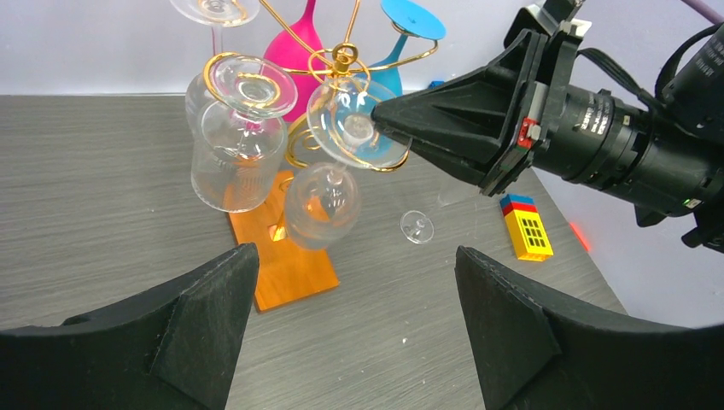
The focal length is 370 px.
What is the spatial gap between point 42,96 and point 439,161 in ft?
2.102

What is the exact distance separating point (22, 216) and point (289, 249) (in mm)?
338

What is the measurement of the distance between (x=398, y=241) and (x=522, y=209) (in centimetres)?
29.6

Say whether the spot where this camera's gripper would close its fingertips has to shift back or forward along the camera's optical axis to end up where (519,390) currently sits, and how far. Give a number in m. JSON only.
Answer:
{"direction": "back", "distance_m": 0.059}

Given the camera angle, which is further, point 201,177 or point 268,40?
point 268,40

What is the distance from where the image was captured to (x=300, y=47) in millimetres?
401

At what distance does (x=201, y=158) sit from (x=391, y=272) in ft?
1.309

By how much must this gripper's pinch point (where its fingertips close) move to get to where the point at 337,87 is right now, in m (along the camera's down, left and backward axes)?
(-0.094, 0.012, -0.086)

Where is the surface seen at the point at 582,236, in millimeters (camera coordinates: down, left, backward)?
(70, -510, -846)

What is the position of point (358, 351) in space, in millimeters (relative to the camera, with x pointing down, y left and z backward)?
(206, 6, -522)

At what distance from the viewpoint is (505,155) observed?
0.216 meters

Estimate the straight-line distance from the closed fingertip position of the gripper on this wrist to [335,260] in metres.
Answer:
0.443

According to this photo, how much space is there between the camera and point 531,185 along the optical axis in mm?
874

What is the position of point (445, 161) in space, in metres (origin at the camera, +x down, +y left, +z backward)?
(-0.029, -0.055, -0.243)

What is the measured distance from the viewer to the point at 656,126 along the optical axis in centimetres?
21.7

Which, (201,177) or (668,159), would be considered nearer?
(668,159)

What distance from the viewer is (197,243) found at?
20.55 inches

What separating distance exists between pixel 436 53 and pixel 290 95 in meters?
0.682

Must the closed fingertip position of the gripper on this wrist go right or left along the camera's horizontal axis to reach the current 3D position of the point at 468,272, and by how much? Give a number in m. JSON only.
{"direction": "right", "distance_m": 0.041}

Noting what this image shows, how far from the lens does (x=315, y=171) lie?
1.007ft

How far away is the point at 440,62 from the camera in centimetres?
88.0

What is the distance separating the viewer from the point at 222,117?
10.12 inches

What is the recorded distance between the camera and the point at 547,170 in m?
0.245

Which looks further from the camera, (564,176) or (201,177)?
(201,177)

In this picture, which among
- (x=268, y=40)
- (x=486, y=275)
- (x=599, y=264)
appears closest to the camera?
(x=486, y=275)

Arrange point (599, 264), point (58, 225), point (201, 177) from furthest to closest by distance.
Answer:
point (599, 264) → point (58, 225) → point (201, 177)

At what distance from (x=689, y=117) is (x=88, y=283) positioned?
0.593 m
